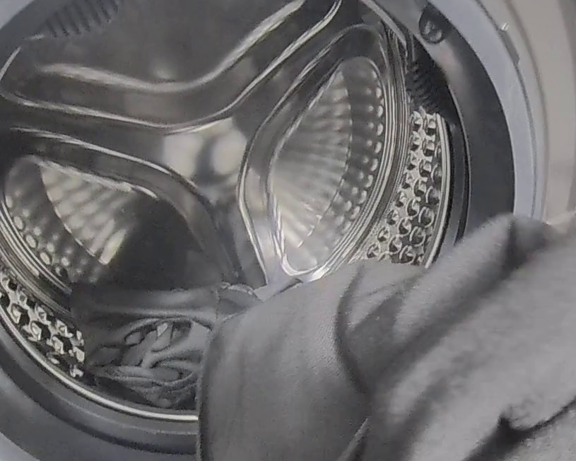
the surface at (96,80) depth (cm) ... 35.0
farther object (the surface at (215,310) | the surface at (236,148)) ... surface at (236,148)
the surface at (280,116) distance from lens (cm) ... 41.8
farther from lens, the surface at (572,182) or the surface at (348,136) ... surface at (348,136)
